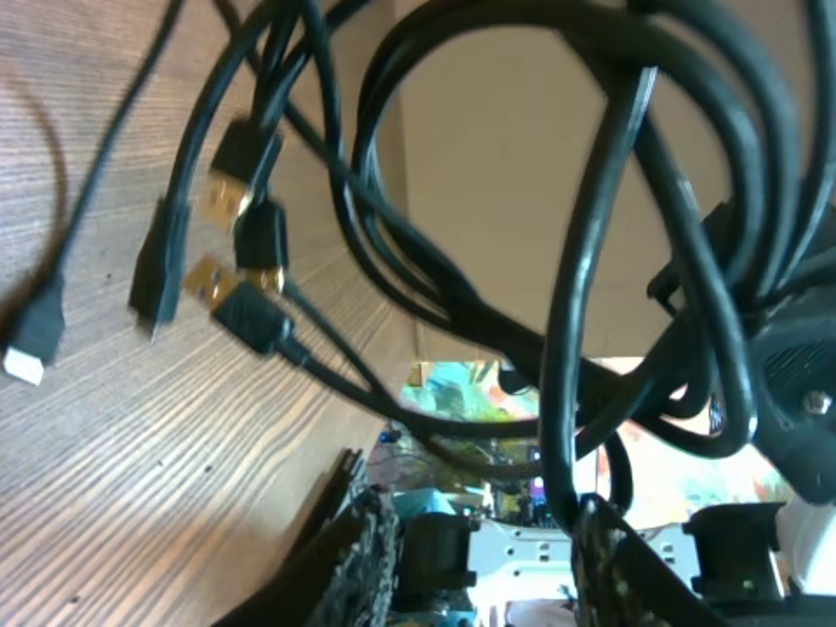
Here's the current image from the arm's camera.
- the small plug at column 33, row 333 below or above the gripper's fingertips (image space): above
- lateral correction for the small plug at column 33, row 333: left
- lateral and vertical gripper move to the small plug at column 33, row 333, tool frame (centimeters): left 20 / down 4
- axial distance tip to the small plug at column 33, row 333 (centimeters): 15
